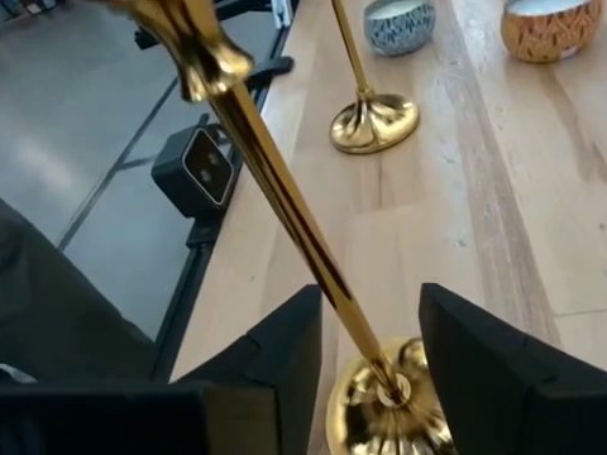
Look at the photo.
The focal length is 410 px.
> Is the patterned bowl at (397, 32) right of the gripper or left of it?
right
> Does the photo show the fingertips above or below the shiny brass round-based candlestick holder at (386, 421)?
above
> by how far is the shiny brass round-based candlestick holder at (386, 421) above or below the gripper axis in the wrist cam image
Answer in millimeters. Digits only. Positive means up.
-68
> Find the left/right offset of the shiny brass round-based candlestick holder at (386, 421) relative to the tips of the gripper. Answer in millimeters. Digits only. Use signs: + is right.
11
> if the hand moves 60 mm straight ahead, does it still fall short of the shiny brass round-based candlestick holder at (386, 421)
no
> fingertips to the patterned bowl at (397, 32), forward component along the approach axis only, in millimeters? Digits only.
278
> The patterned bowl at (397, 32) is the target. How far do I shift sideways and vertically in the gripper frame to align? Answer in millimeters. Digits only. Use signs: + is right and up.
45, 90
